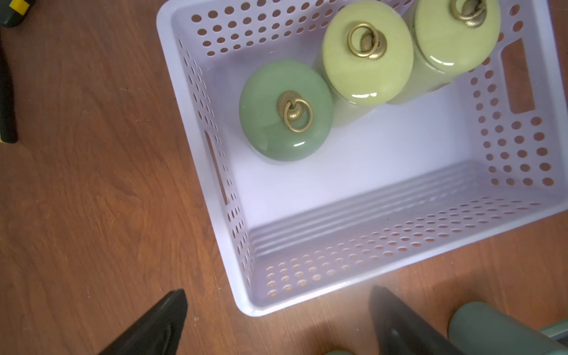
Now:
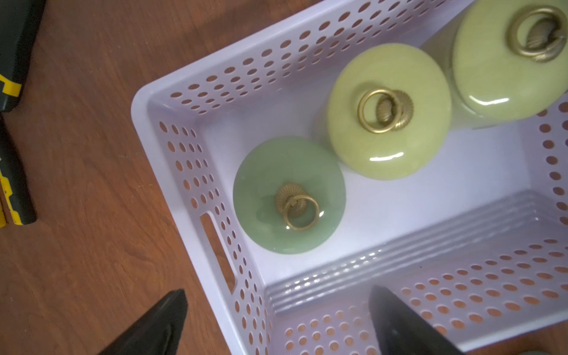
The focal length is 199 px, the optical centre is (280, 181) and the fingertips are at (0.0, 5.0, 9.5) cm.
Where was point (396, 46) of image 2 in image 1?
[377, 3]
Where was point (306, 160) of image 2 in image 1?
[304, 77]
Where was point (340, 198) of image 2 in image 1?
[328, 115]
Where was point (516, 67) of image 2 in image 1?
[456, 29]
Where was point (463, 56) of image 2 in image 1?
[421, 18]
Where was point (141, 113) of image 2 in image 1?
[166, 22]
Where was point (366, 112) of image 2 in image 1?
[353, 40]
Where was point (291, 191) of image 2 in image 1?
[291, 96]
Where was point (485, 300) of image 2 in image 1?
[436, 240]
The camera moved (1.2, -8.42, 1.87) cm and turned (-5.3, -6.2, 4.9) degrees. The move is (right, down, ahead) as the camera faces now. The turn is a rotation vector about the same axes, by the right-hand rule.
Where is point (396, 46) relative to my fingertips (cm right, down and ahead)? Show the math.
In image 1: (377, 3)
Lens distortion: small
Without the rotation = (377, 3) rotated by (5.3, 6.2, -4.9) degrees = (397, -57)
Parallax in y = -57 − 46 = -103 px
Pixels from centre = -57 − 181 = -238 px
Depth = (focal length × move down − pixels from centre × move ahead) ÷ parallax = (199 × (-8.42) − (-238) × 1.87) ÷ (-103) = (-1675.58 − (-445.06)) ÷ (-103) = -1230.52 ÷ (-103) = 11.9 cm
Right of the camera ≈ 6.9 cm
Down from the camera ≈ -7.6 cm
Offset = (right, down, depth) − fingertips = (6.9, -7.6, 11.9) − (0.0, 5.0, 9.5) = (6.9, -12.6, 2.4) cm
Is that point where the fingertips would close? no
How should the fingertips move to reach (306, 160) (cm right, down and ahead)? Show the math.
In image 1: (304, 77)
Lens distortion: small
Without the rotation = (304, 77) rotated by (5.3, 6.2, -4.9) degrees = (318, 47)
Parallax in y = 47 − 160 = -113 px
Pixels from centre = 47 − 181 = -134 px
Depth = (focal length × move down − pixels from centre × move ahead) ÷ parallax = (199 × (-8.42) − (-134) × 1.87) ÷ (-113) = (-1675.58 − (-250.58)) ÷ (-113) = -1425 ÷ (-113) = 12.6 cm
Right of the camera ≈ 1.6 cm
Down from the camera ≈ -1.2 cm
Offset = (right, down, depth) − fingertips = (1.6, -1.2, 12.6) − (0.0, 5.0, 9.5) = (1.6, -6.2, 3.1) cm
Is that point where the fingertips would close? no
